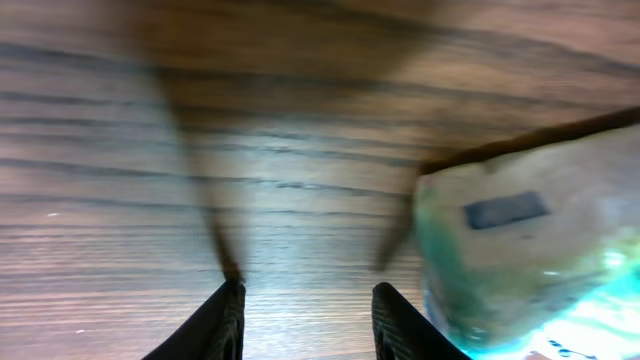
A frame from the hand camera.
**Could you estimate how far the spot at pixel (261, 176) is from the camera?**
It's roughly 64 mm from the lens.

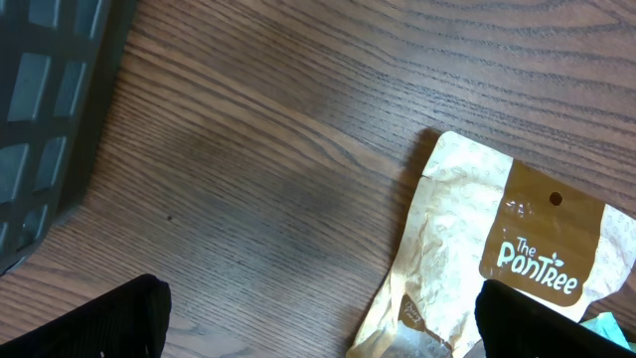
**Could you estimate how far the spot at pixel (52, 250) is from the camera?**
It's roughly 216 mm from the lens.

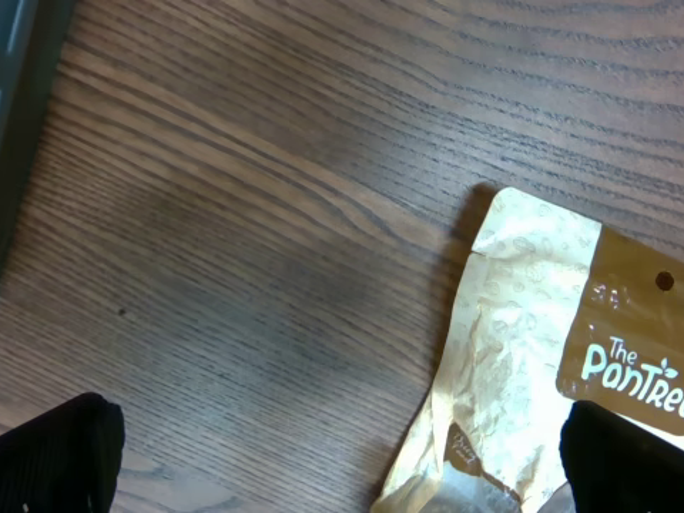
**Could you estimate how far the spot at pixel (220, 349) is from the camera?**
It's roughly 212 mm from the lens.

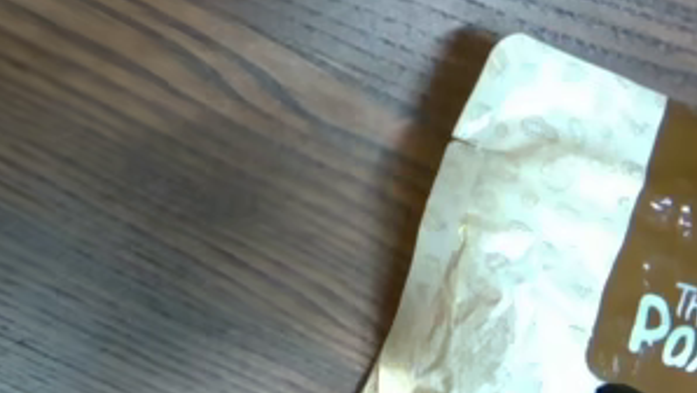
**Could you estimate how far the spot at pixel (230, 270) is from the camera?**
It's roughly 208 mm from the lens.

